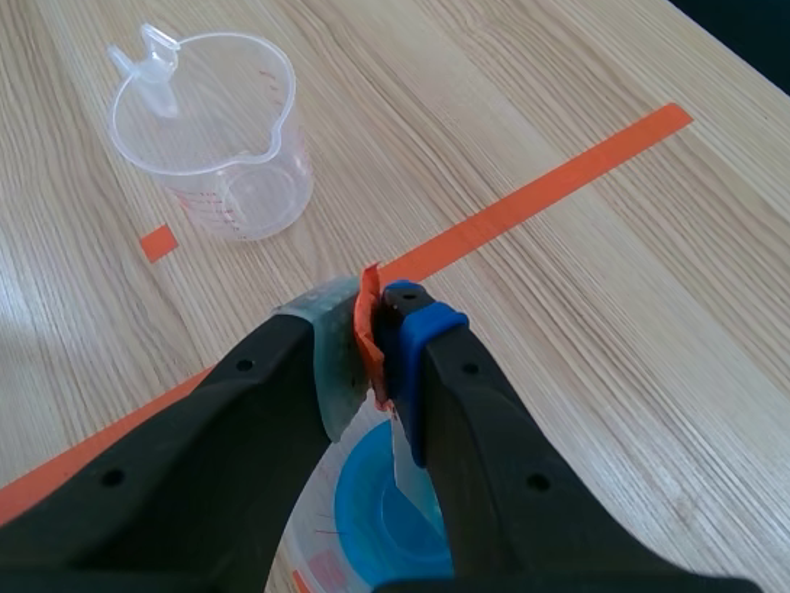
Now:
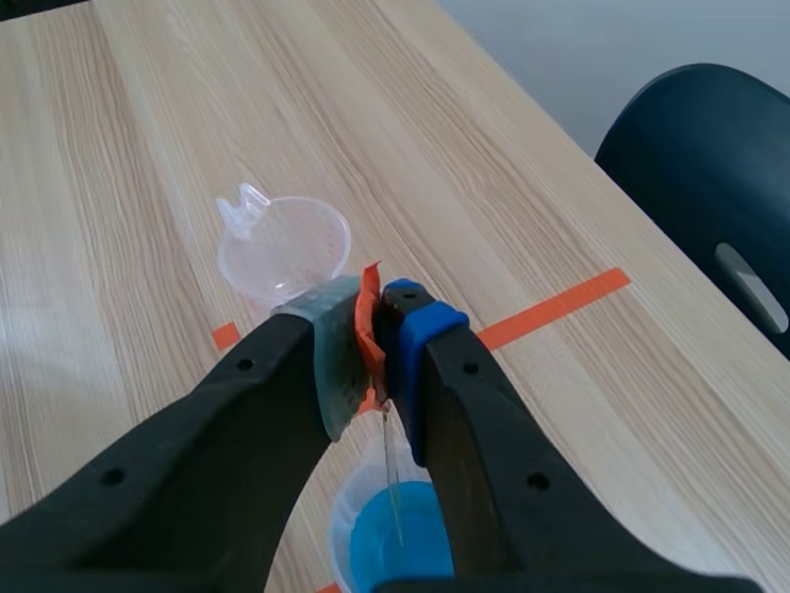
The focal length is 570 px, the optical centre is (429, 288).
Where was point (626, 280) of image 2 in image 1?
[687, 118]
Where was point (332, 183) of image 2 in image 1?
[283, 34]
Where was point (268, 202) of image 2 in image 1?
[179, 45]
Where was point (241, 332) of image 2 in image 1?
[177, 236]
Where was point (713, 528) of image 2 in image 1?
out of view
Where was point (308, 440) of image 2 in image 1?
on the gripper
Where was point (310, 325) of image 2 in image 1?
on the gripper
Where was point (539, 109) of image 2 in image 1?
out of view
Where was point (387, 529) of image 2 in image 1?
[387, 478]
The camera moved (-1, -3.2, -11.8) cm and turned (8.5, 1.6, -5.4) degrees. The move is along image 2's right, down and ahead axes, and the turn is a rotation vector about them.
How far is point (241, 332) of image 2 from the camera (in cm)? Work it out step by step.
Same point in image 1: (177, 236)
Lens distortion: small
With the camera's turn undone = (177, 236) rotated by (-8.5, -1.6, 5.4) degrees = (161, 296)
Disparity in x = 161 - 241 = -80 px
Pixels from centre = 161 - 429 = -268 px
Depth = (focal length * move right - pixels from centre * move ahead) / disparity = (570 * (-1) - (-268) * (-11.8)) / (-80) = (-570 - 3162.4) / (-80) = -3732.4 / (-80) = 46.7 cm
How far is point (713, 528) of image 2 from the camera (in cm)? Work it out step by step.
Same point in image 1: out of view, so can't triangulate
Depth ~ 38.5 cm
